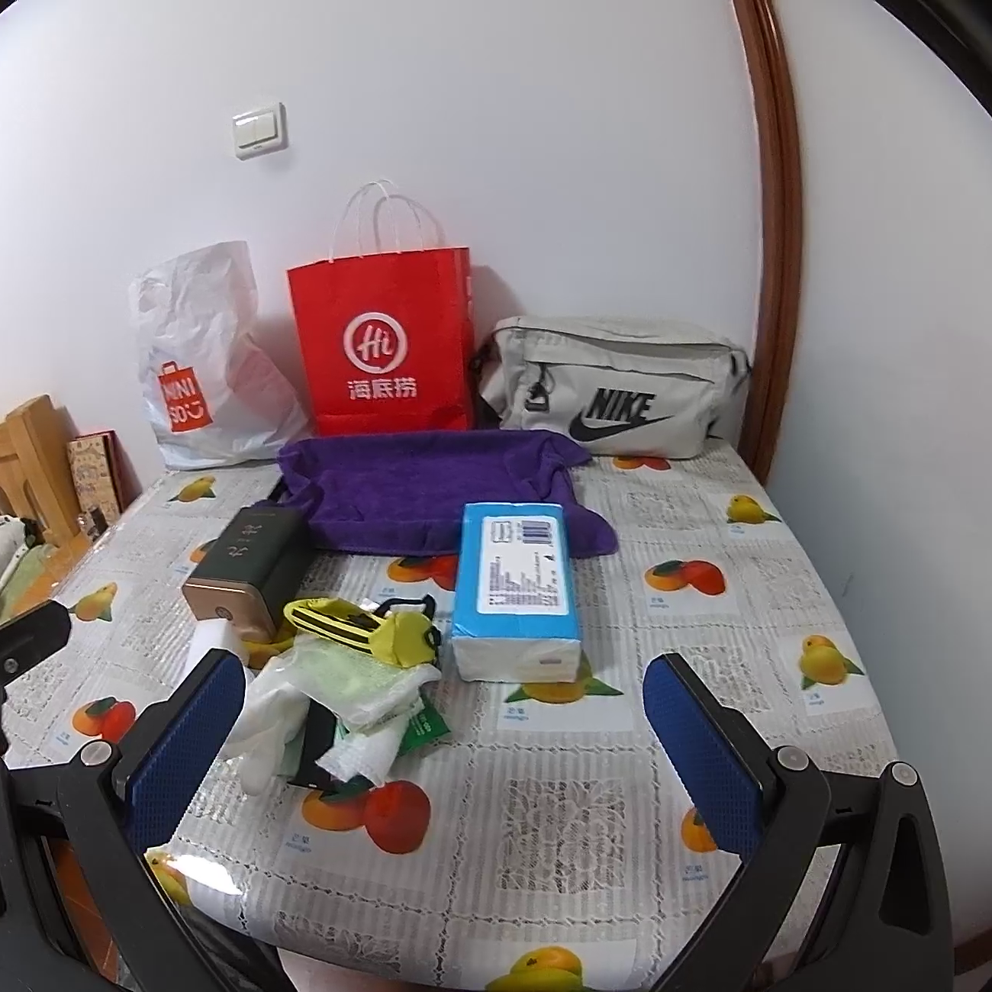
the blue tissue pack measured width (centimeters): 8.8
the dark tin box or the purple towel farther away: purple towel
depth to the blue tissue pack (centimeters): 33.9
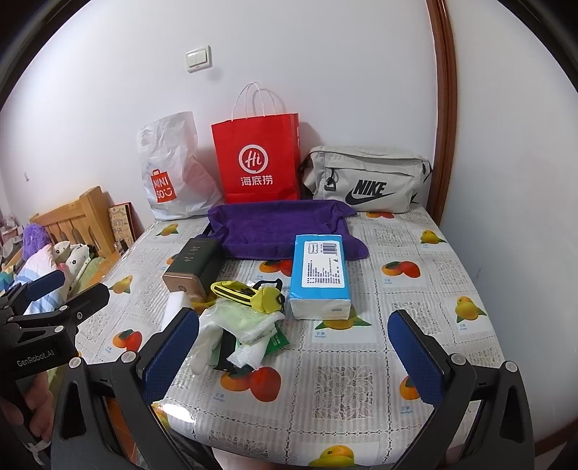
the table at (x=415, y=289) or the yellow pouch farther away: table
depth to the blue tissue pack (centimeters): 34.0
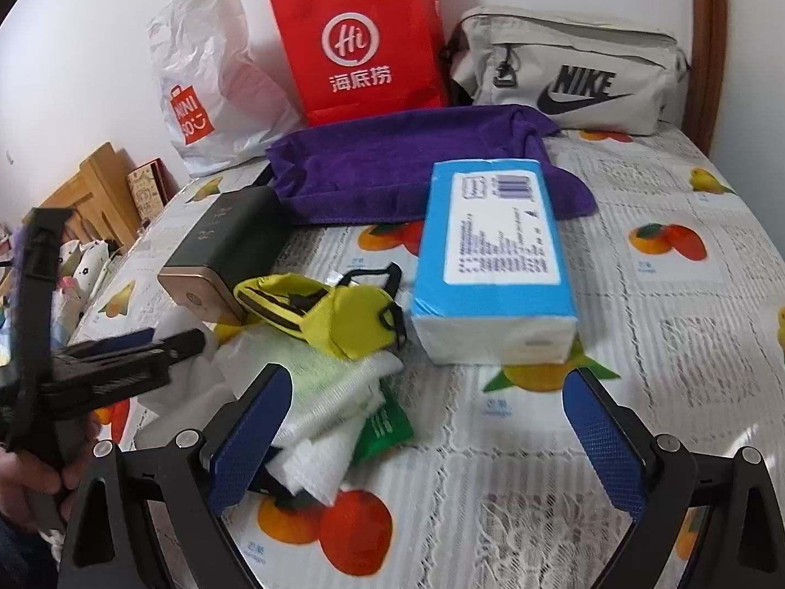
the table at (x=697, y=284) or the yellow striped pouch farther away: table
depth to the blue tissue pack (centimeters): 19.3
